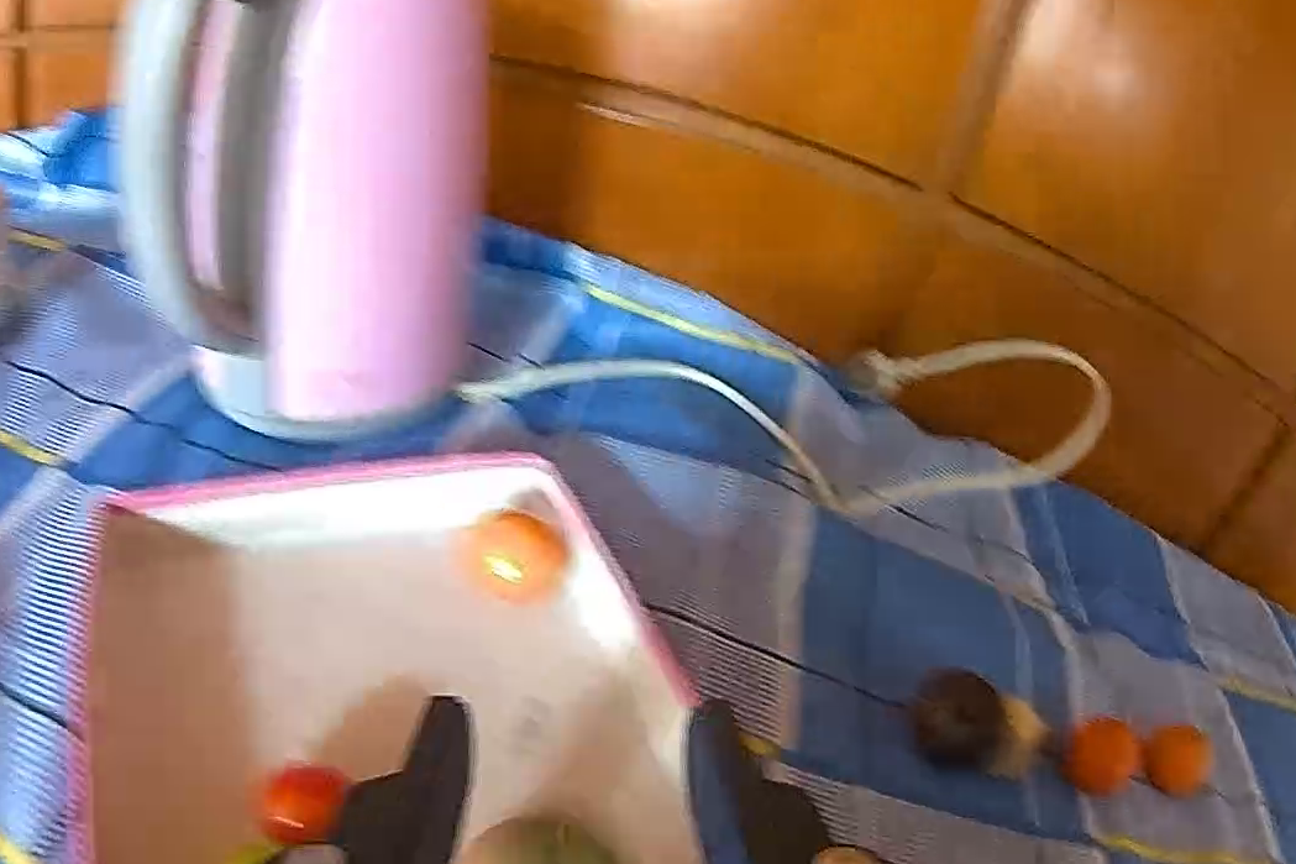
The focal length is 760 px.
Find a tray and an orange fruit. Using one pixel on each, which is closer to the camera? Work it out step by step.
Tray: pixel (236, 647), depth ≈ 24.5 cm
Orange fruit: pixel (517, 553), depth ≈ 27.8 cm
Depths: 24.5 < 27.8
Closer to the camera: tray
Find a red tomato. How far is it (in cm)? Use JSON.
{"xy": [303, 797], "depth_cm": 18.8}
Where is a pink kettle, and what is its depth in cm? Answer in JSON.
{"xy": [332, 165], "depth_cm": 25.9}
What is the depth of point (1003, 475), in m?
0.464
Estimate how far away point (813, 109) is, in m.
0.402
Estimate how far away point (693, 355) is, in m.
0.482
